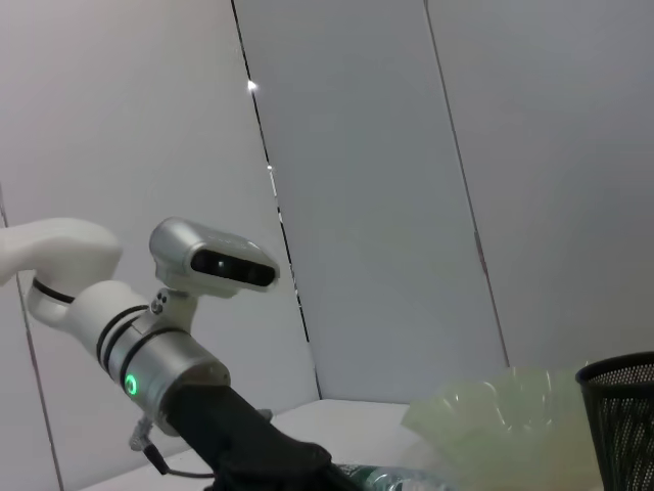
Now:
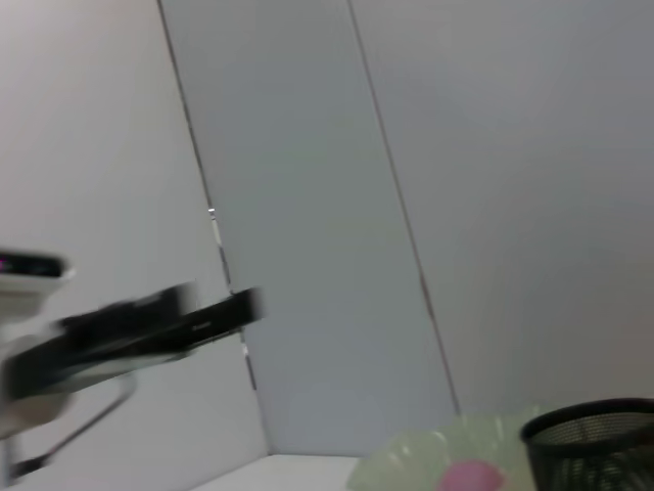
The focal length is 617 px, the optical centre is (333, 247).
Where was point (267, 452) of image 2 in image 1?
[319, 396]
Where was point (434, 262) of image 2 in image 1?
[491, 219]
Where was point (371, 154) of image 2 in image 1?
[432, 112]
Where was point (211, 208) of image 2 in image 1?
[269, 164]
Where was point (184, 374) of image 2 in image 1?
[242, 321]
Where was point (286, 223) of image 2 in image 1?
[344, 179]
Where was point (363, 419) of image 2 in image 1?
[413, 369]
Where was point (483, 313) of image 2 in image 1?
[539, 270]
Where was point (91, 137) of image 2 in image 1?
[158, 91]
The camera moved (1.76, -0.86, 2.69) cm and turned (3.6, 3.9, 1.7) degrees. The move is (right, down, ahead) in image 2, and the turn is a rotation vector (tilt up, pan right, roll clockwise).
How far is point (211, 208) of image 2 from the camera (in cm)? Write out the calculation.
Match in image 1: (269, 164)
Lens distortion: small
With the camera's turn undone = (269, 164) rotated by (-3.6, -3.9, -1.7) degrees = (225, 205)
Parallax in x = 225 − 211 = 14 px
Pixels from centre = 225 − 333 = -108 px
Depth = (focal length × move right − pixels from centre × move ahead) / parallax = (617 × 1.76 − (-108) × 2.69) / 14 = (1085.92 − (-290.52)) / 14 = 1376.44 / 14 = 98.3 cm
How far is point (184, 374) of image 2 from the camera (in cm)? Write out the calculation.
Match in image 1: (242, 321)
Lens distortion: small
With the camera's turn undone = (242, 321) rotated by (-3.6, -3.9, -1.7) degrees = (200, 365)
Parallax in x = 200 − 184 = 16 px
Pixels from centre = 200 − 333 = -133 px
Depth = (focal length × move right − pixels from centre × move ahead) / parallax = (617 × 1.76 − (-133) × 2.69) / 16 = (1085.92 − (-357.77)) / 16 = 1443.69 / 16 = 90.2 cm
